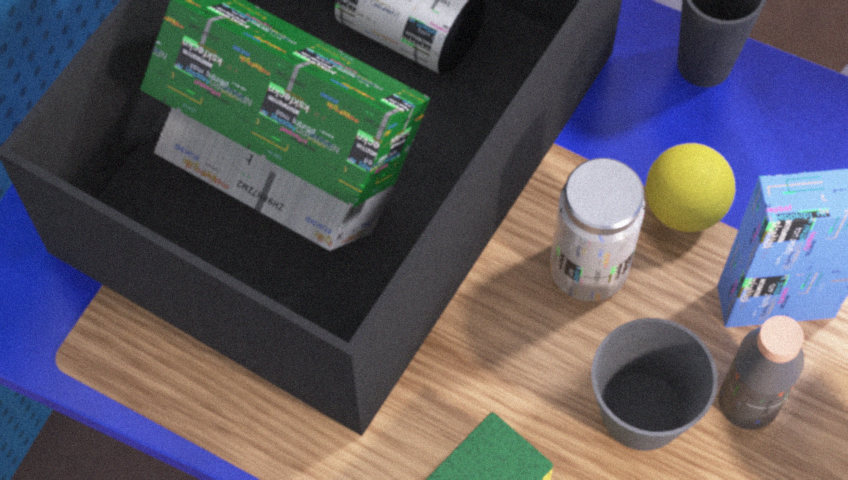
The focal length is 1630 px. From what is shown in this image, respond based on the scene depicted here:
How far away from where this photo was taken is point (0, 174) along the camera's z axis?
1.57m

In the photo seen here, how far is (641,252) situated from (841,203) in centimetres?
22.6

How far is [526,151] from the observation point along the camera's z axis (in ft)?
4.19

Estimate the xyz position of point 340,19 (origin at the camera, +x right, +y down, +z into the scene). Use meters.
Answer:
(-0.070, -0.185, 1.370)

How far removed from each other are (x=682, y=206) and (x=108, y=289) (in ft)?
1.50

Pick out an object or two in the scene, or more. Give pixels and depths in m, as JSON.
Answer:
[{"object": "ball", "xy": [690, 187], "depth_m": 1.264}, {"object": "jar", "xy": [596, 229], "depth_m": 1.179}]

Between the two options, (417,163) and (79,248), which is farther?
(417,163)

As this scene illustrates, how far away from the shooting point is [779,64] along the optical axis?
1.39 meters

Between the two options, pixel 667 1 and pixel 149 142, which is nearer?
pixel 149 142

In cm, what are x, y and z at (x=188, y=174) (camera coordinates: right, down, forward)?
(-19.4, -5.4, 134.4)

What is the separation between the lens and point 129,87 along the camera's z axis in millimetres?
1289

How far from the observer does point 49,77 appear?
5.211ft

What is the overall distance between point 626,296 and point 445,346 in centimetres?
15.0

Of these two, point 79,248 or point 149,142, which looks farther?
point 149,142

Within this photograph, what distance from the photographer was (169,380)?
4.168 ft

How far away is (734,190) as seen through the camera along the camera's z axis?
50.72 inches

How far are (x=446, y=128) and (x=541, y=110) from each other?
0.427 feet

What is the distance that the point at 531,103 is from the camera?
1210 mm
